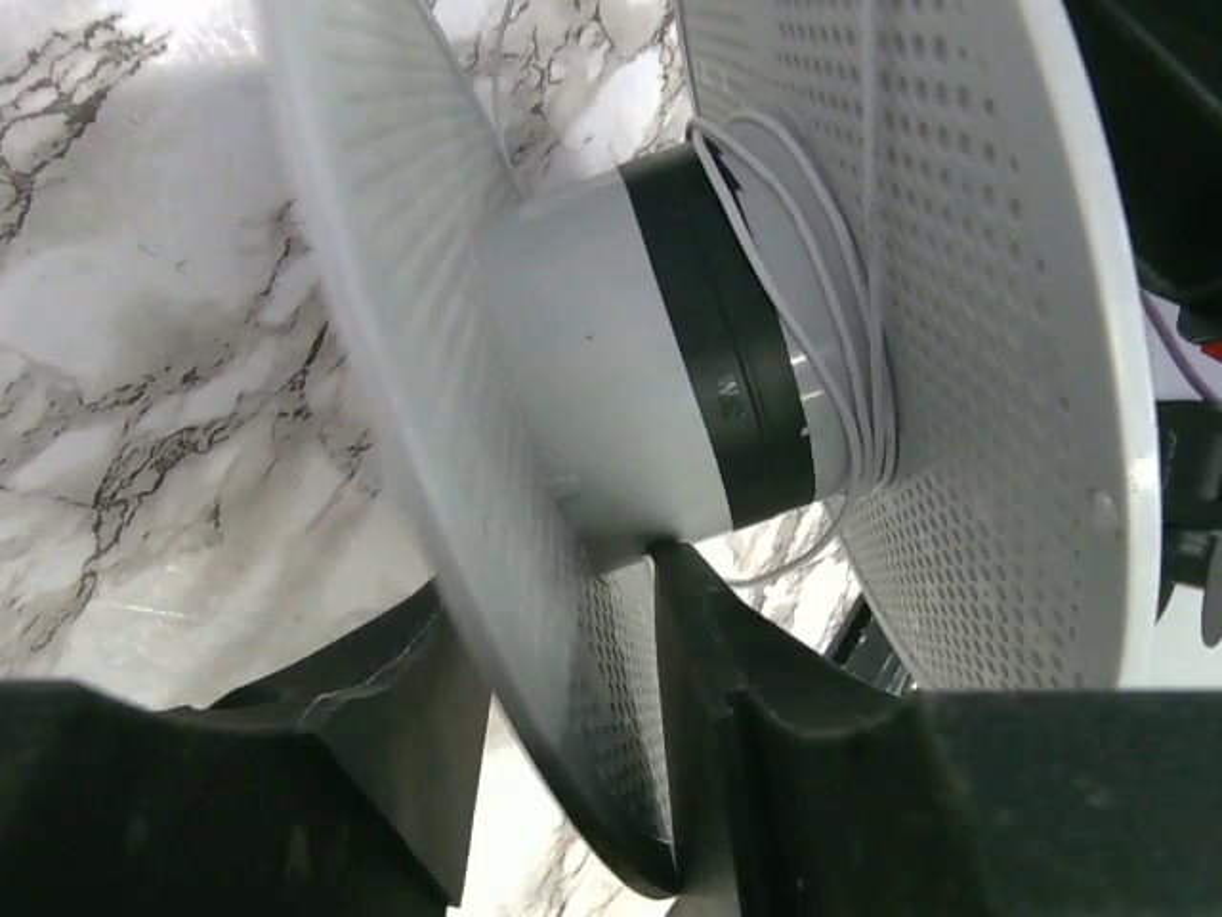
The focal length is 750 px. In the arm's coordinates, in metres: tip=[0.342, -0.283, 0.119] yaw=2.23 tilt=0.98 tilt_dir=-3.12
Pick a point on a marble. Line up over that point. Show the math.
Marble: at (201, 530)
Where the gripper would land: (584, 561)
Offset right in the image ≈ -0.047 m
Offset up in the image ≈ -0.004 m
Image right, in the arm's axes = (cos(yaw), sin(yaw)) = (cos(2.23), sin(2.23)) = (-0.612, 0.790)
Image up, in the arm's axes = (-sin(yaw), cos(yaw)) = (-0.790, -0.612)
Move = offset right × image right + offset up × image up = -0.047 × (-0.612, 0.790) + (-0.004) × (-0.790, -0.612) = (0.032, -0.035) m
Goal = tip + move = (0.342, -0.283) + (0.032, -0.035) = (0.374, -0.318) m
Length of the move = √(0.032² + (-0.035)²) = 0.047 m
Lined up before moving (within 0.02 m)? 0.047 ≥ 0.02, so no
